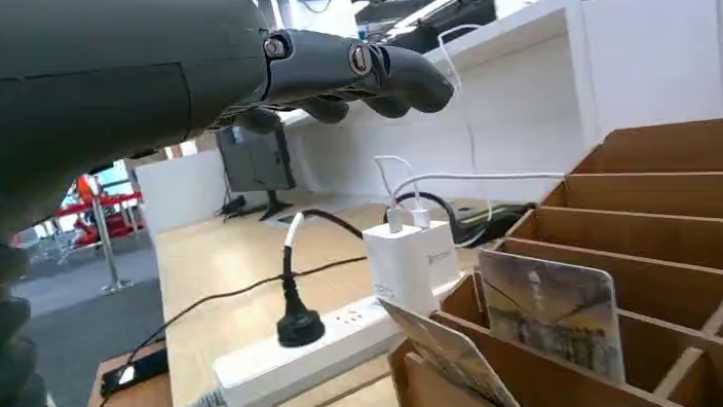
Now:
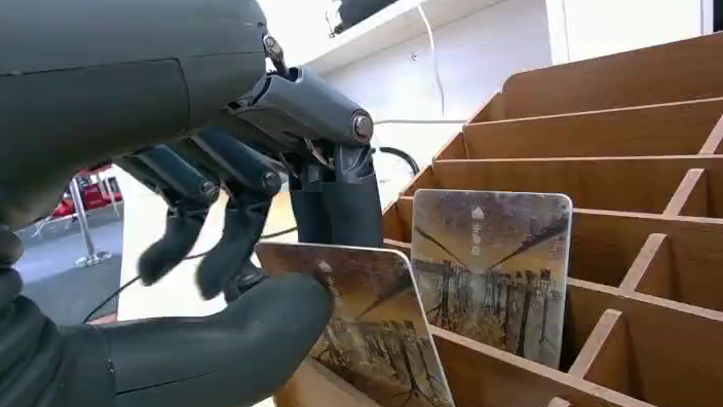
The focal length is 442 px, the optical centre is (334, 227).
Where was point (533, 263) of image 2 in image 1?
[589, 322]
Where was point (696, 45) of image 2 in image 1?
[709, 128]
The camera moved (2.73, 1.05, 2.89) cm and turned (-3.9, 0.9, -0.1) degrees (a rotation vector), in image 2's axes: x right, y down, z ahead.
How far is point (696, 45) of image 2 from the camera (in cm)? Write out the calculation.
Same point in image 1: (709, 128)
Lens distortion: small
With the camera's turn undone = (709, 128) rotated by (3.9, -0.9, 0.1) degrees = (704, 98)
Disparity in y = 98 − 45 = 53 px
Pixels from centre = 98 − 227 = -129 px
Depth = (focal length × move down − pixels from centre × move ahead) ÷ disparity = (442 × 1.05 − (-129) × 2.89) ÷ 53 = (464.1 − (-372.81)) ÷ 53 = 836.91 ÷ 53 = 15.8 cm
